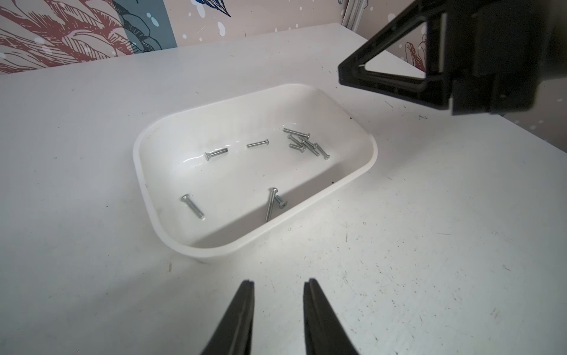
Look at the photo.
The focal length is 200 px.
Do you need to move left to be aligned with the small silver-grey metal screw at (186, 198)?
Yep
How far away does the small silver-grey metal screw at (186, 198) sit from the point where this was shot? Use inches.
9.0
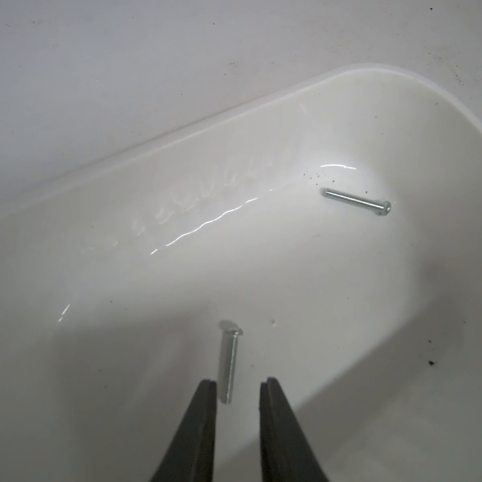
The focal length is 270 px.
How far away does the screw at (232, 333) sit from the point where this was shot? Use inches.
5.8
